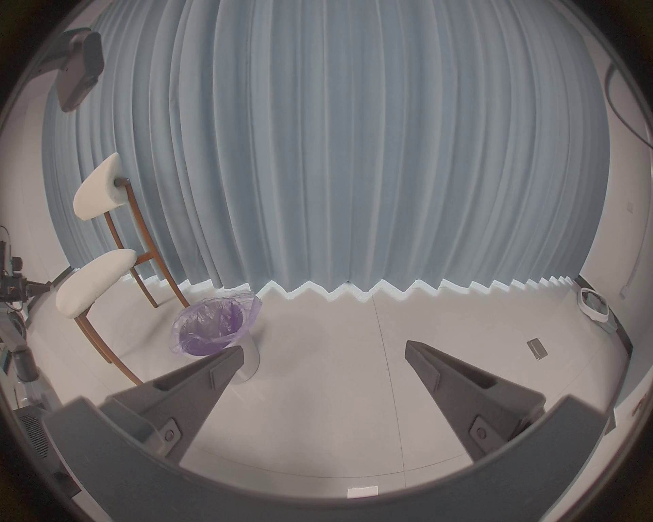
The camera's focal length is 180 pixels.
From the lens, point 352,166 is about 615 millimetres away.
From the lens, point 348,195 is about 687 millimetres away.
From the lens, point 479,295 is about 801 millimetres away.
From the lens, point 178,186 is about 648 millimetres away.
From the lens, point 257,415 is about 419 millimetres away.
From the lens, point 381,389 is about 490 millimetres away.
